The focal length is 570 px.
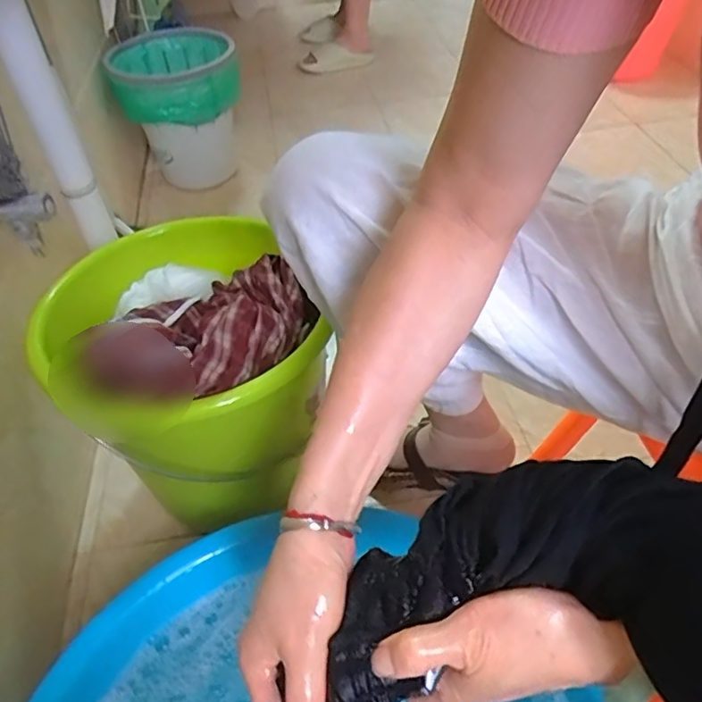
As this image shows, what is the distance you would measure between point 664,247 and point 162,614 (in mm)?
526

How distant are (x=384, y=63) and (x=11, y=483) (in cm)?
157.0

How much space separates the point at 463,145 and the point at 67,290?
480 millimetres

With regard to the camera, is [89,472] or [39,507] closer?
[39,507]

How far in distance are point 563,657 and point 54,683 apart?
0.418 m

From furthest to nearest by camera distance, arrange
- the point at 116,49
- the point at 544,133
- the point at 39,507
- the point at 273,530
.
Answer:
the point at 116,49 > the point at 39,507 > the point at 273,530 > the point at 544,133

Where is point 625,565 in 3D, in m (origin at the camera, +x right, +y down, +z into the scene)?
(0.123, 0.096, 0.253)

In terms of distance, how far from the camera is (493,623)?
11.10 inches

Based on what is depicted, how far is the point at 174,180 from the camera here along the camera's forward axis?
1227 mm

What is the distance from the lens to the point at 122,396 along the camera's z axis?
19.54 inches

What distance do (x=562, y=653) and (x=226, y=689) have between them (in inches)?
13.64

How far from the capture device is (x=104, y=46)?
120.5cm

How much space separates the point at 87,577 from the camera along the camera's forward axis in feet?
2.281

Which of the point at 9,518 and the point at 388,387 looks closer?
the point at 388,387

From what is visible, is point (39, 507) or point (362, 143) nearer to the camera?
point (362, 143)

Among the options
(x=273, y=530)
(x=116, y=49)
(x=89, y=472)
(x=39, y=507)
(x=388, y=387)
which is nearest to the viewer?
(x=388, y=387)

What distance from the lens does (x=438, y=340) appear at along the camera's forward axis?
35.6 cm

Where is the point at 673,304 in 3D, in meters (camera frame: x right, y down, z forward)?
(0.223, -0.032, 0.391)

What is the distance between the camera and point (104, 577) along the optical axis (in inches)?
27.58

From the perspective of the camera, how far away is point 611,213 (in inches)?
17.09

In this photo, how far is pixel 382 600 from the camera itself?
1.031 feet

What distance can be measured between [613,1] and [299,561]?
31.3cm

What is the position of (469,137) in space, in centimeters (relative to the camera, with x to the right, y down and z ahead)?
(6.6, -11.8, 31.4)
